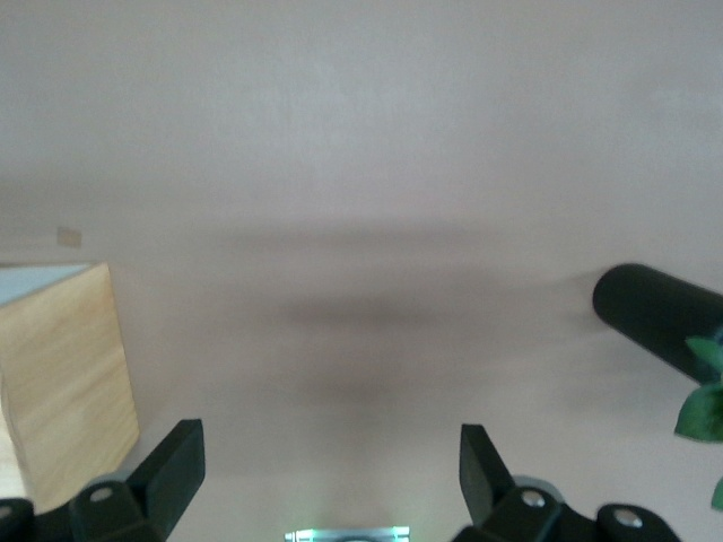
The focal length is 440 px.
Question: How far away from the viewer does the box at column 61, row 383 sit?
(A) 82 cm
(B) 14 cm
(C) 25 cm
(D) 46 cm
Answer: (D)

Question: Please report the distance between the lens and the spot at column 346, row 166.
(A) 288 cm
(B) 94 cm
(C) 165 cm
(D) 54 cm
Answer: (D)

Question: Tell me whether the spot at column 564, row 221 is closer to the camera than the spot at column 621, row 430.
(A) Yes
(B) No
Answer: (A)

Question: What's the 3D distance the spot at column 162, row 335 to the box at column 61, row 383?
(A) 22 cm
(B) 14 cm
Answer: (B)

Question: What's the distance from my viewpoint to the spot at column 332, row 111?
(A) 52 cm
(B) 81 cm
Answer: (A)

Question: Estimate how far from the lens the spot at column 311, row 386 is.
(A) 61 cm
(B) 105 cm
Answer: (A)

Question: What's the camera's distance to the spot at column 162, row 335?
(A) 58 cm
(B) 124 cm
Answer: (A)

